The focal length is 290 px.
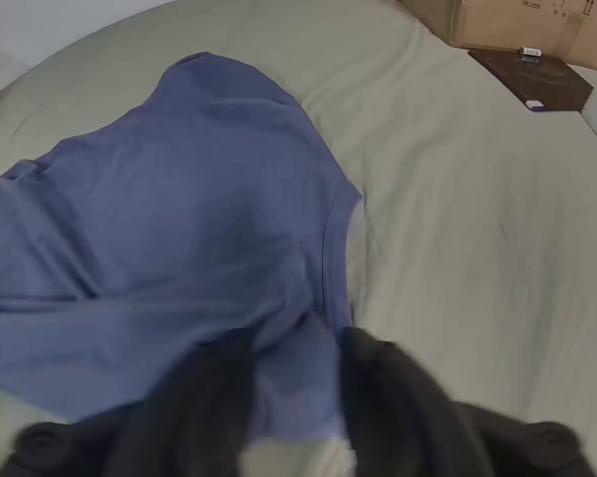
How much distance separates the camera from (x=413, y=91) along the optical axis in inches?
11.96

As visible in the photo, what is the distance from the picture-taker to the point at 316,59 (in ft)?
1.160

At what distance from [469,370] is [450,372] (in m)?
0.015

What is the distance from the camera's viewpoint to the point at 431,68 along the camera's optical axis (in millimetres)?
327

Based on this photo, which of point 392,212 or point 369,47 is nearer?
point 392,212

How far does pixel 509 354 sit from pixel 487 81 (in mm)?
347

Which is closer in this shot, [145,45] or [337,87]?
[337,87]

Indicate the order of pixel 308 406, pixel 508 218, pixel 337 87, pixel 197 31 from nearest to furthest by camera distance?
pixel 308 406
pixel 508 218
pixel 337 87
pixel 197 31

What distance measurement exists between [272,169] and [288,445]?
0.213 m

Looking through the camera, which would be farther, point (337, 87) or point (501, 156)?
point (337, 87)

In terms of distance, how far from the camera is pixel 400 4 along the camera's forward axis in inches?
17.95

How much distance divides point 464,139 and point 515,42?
0.323 m

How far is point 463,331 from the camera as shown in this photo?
0.604 ft

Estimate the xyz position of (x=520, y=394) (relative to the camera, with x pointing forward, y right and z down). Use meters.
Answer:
(0.155, 0.160, 0.117)

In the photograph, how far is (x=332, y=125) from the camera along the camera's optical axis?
28.5 centimetres

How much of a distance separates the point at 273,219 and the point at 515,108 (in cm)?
33.4

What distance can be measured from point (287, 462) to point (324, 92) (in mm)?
355

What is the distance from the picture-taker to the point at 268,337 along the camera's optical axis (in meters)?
0.184

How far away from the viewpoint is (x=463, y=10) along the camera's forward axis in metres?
0.310

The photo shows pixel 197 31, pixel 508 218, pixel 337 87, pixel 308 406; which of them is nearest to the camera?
pixel 308 406

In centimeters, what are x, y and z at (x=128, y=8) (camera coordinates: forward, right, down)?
(64.1, -55.2, -73.0)

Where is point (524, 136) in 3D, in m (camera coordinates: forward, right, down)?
(0.260, 0.263, -0.111)

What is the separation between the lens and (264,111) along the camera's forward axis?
273 millimetres
